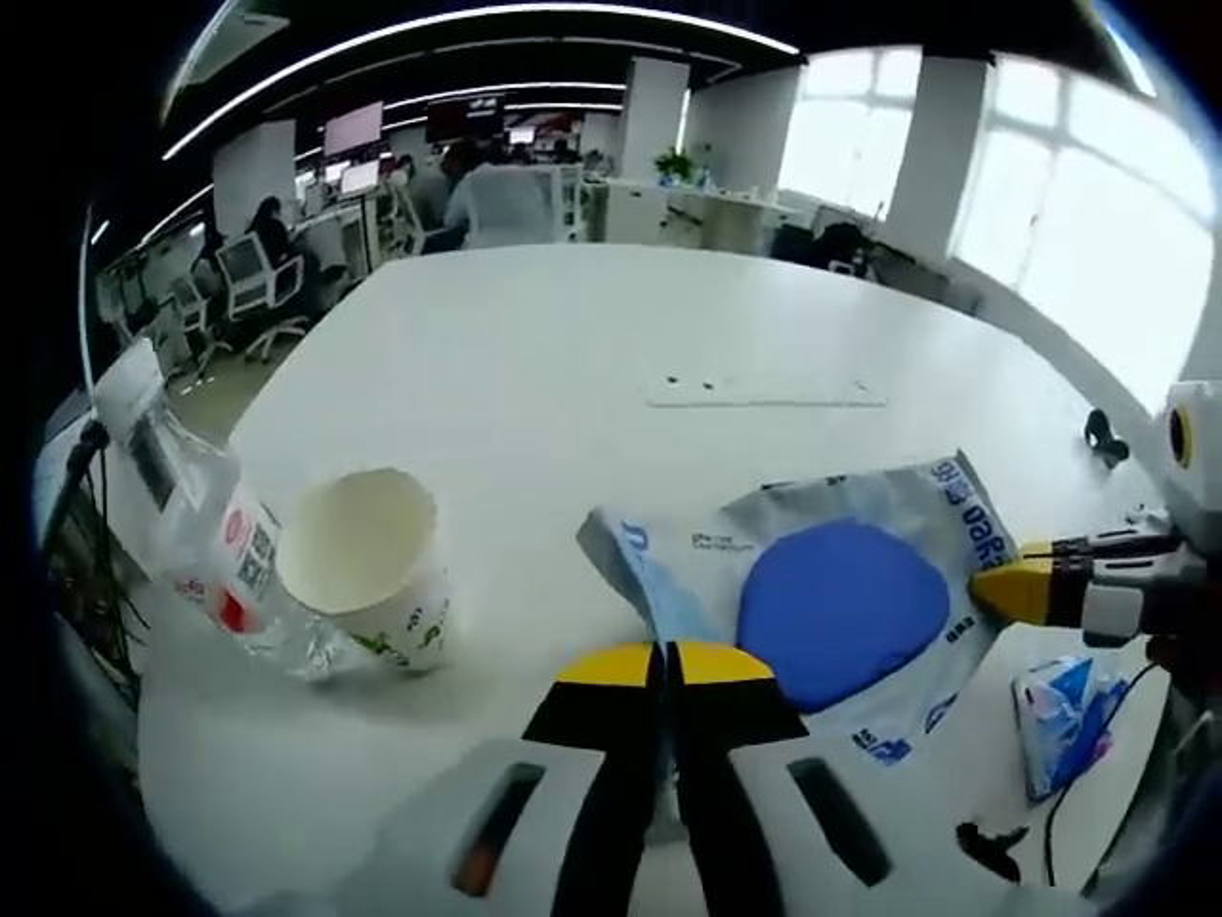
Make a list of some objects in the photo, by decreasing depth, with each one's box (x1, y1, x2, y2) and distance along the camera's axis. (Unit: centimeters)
green potted plant: [655, 147, 697, 185]; 264.4 cm
white office chair: [454, 166, 567, 248]; 149.7 cm
blue oval object: [737, 520, 949, 713]; 14.0 cm
white paper cup: [277, 468, 451, 671]; 12.3 cm

